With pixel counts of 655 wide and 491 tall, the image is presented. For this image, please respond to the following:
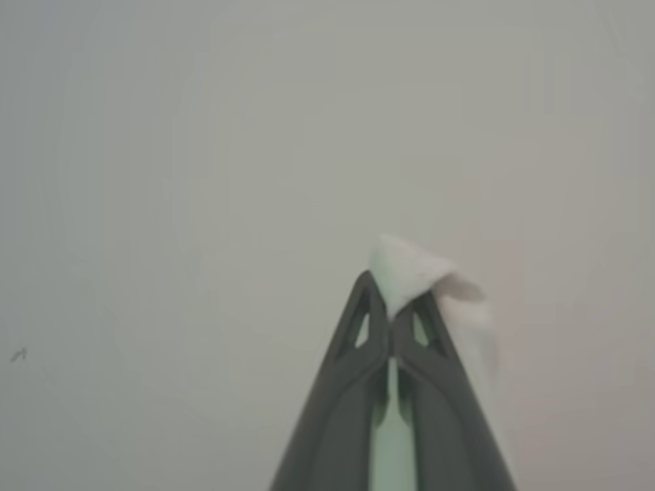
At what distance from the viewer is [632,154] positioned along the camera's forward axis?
356 mm

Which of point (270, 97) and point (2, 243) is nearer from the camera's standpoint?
point (2, 243)

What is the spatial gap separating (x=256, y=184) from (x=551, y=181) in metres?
0.230

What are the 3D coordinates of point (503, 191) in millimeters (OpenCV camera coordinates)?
(138, -42, 365)

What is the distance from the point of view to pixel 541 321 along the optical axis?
30.7 cm

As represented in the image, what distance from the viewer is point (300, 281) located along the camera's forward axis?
28.3cm

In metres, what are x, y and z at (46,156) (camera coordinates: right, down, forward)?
(-0.159, -0.051, 0.296)

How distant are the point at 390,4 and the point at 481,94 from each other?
0.299 ft

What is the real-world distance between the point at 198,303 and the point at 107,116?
13.7 cm

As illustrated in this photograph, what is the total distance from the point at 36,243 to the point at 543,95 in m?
0.346

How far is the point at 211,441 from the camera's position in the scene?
0.875 feet

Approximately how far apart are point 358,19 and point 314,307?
19.8 cm

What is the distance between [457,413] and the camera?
0.064 metres

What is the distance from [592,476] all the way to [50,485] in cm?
30.7

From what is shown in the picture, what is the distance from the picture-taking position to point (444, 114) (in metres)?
0.343

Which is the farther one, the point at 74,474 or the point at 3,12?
the point at 3,12

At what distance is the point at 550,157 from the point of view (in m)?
0.361

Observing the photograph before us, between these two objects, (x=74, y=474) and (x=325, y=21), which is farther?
(x=325, y=21)

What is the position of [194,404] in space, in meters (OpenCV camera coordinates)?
(-0.068, 0.083, 0.265)

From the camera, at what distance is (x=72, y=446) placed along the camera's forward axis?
264 millimetres

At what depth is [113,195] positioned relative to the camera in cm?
27.5
